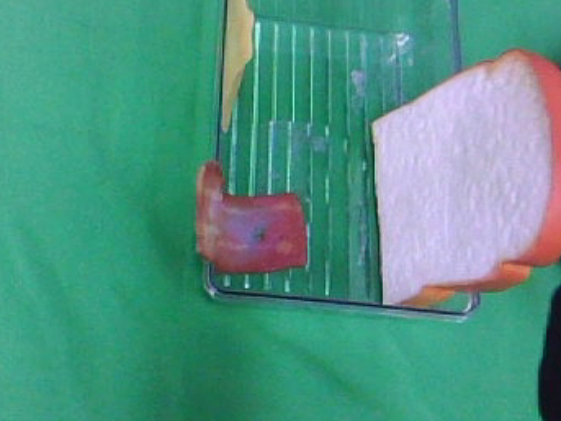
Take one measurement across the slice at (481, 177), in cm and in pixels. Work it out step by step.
Real span ≈ 10.4 cm
Edges: (474, 65), (488, 289)
Apparent span = √((488 − 474)² + (289 − 65)²) = 224 px
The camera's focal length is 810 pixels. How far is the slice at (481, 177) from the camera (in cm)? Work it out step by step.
Distance = focal length × real span ÷ apparent span = 810 × 10.4 ÷ 224 = 37.6 cm
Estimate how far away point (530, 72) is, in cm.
34.4
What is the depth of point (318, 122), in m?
0.463
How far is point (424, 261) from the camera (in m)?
0.394
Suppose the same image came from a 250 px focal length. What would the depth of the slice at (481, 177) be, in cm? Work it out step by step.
Distance = focal length × real span ÷ apparent span = 250 × 10.4 ÷ 224 = 11.6 cm
